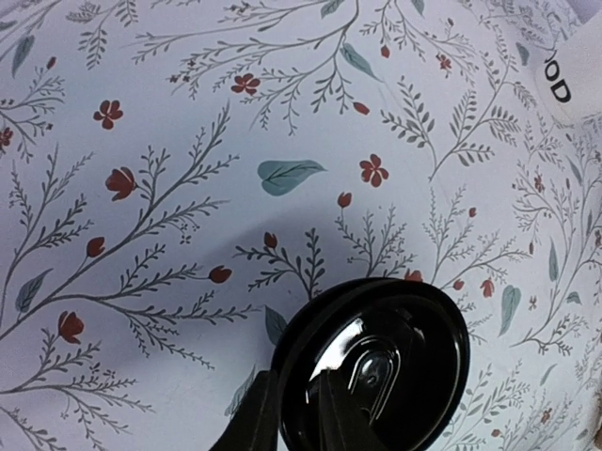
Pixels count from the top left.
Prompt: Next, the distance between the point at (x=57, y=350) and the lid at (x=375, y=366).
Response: 0.148 metres.

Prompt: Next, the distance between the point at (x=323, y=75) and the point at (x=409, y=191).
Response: 0.080 metres.

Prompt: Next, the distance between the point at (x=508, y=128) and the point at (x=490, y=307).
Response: 0.128 metres.

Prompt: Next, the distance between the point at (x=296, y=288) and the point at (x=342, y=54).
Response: 0.135 metres.

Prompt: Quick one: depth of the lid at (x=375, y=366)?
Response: 0.117 metres.

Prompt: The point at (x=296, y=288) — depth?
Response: 0.146 metres.

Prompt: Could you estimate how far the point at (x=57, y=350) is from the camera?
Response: 0.117 metres.

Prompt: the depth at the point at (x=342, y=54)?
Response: 0.172 metres.

